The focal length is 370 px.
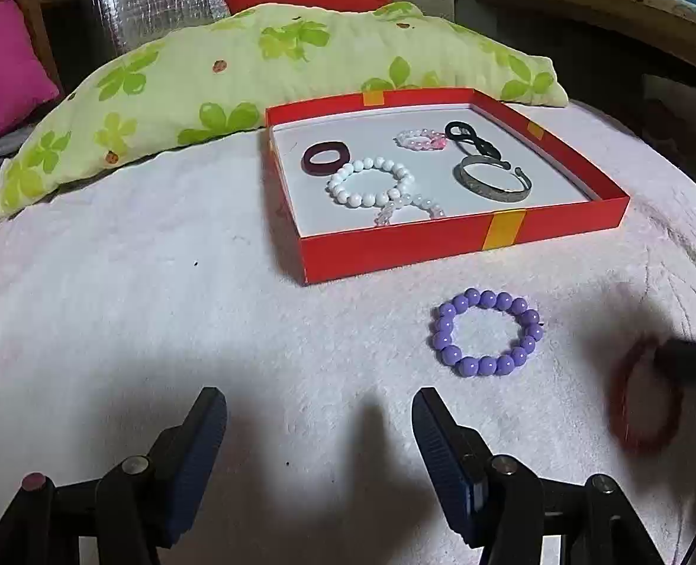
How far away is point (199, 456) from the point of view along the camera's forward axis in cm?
8.4

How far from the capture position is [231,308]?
19.8 cm

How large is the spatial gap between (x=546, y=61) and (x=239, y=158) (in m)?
0.518

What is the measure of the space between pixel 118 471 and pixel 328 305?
14.3 cm

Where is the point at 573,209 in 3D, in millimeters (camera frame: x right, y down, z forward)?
(156, -52, 213)

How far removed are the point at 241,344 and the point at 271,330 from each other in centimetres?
1.8

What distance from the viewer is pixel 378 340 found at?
179 mm

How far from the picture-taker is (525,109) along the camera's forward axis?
0.457 metres

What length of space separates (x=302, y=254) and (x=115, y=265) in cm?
15.8

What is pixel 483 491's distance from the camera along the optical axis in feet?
0.228

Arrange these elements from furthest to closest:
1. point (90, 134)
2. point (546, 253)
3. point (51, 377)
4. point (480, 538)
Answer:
point (90, 134), point (546, 253), point (51, 377), point (480, 538)

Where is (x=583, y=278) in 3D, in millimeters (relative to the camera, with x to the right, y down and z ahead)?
(154, -4, 201)

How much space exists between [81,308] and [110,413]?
0.322ft

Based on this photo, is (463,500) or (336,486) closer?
(463,500)

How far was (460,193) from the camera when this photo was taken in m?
0.262

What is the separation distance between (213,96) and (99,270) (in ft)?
0.829

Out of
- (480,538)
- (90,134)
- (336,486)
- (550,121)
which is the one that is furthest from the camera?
(550,121)

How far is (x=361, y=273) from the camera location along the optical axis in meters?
0.212

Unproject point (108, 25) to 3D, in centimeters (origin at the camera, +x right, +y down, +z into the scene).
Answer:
(-62.5, -72.0, 63.8)

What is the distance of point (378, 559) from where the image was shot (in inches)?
4.21

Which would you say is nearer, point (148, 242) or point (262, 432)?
point (262, 432)

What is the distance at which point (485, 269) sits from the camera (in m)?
0.209

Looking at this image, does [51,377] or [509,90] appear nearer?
[51,377]
